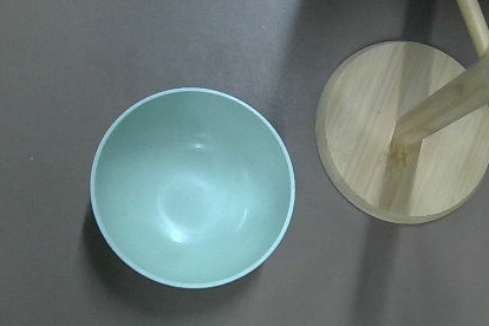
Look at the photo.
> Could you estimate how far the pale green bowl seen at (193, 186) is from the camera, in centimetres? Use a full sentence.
The range from the camera to the pale green bowl seen at (193, 186) is 40.9 cm.
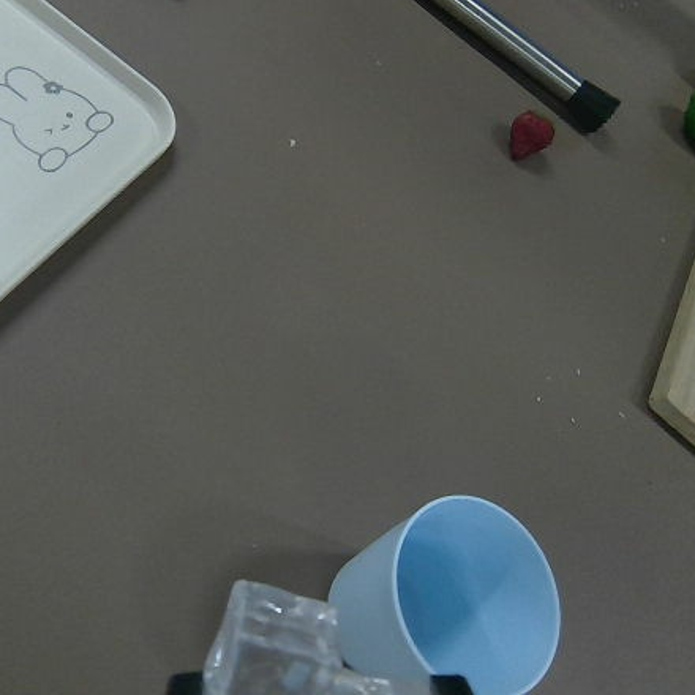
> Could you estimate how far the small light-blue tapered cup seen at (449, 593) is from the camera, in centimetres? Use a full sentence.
The range from the camera to the small light-blue tapered cup seen at (449, 593) is 34.3 cm.
